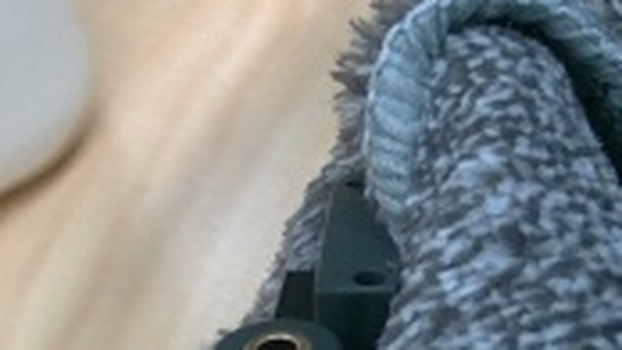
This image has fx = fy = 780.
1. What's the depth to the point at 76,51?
206 millimeters.
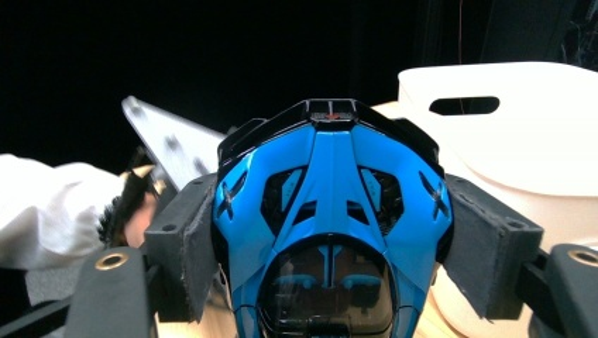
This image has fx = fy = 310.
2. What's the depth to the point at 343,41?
1447 millimeters.
